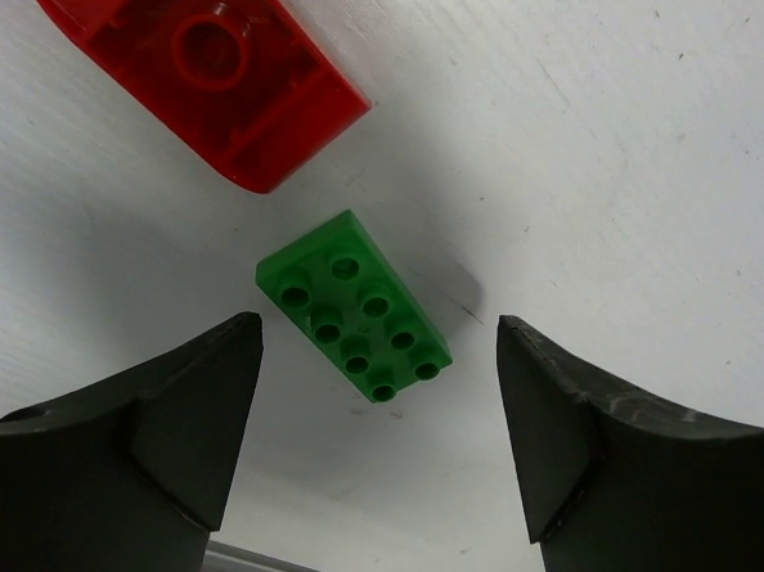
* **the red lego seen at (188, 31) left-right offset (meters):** 0.033 to the left
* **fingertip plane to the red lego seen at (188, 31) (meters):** 0.011
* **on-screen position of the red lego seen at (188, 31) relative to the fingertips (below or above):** above
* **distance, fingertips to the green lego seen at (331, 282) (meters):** 0.020
